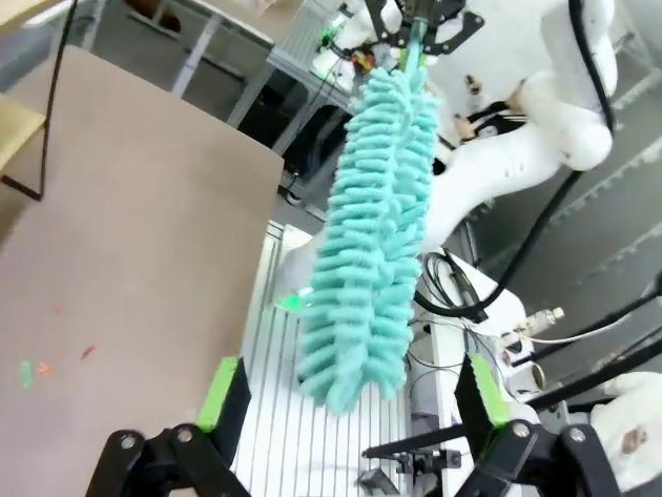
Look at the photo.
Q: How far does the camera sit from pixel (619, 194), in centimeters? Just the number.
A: 208.7
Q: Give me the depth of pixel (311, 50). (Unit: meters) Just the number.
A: 1.791
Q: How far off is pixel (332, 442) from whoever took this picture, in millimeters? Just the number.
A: 704
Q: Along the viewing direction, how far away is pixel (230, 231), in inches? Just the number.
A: 25.9
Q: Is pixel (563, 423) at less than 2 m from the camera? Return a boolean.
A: true
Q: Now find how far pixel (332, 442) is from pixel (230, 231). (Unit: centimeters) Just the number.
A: 46.3
